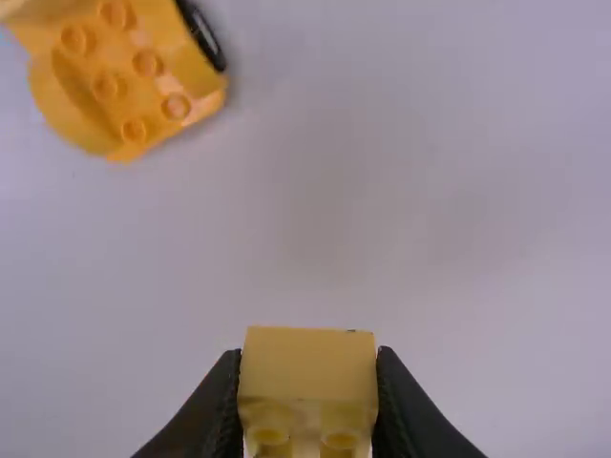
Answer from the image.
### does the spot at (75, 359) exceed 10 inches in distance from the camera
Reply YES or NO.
NO

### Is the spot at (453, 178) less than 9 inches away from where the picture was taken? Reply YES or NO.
YES

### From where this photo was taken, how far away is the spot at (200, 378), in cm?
20.4 centimeters

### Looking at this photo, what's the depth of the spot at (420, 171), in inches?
6.3 inches

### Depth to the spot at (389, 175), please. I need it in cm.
16.1 centimeters

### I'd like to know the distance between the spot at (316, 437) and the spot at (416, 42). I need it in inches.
5.4 inches

